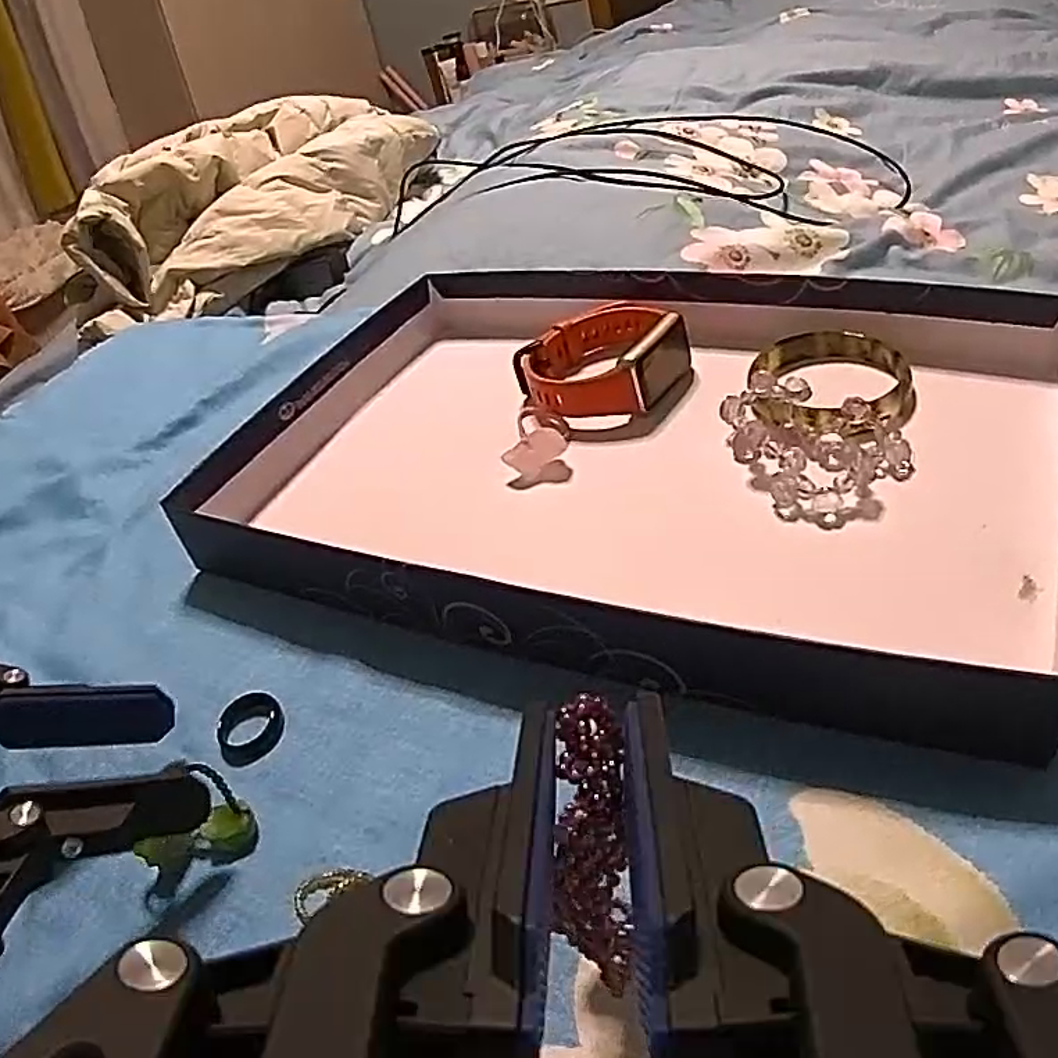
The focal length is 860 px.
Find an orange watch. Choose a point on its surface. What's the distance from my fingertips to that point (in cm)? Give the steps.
Where the fingertips would meet: pixel (589, 756), depth: about 12.9 cm
Orange watch: pixel (607, 379), depth: about 30.7 cm
Ahead = object depth - fingertip depth = 30.7 - 12.9 = 17.8 cm
Right of the fingertips: about 0.8 cm
Down from the fingertips: about -8.8 cm
Total distance = sqrt(ahead^2 + right^2 + down^2) = sqrt(17.8^2 + 0.8^2 + (-8.8)^2) = 19.9 cm
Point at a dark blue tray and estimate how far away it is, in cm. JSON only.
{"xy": [649, 650], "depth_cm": 20.8}
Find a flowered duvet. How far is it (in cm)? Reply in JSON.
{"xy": [968, 115], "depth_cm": 90.9}
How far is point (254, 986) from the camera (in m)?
0.070
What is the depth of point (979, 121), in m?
0.895
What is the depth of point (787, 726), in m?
0.202
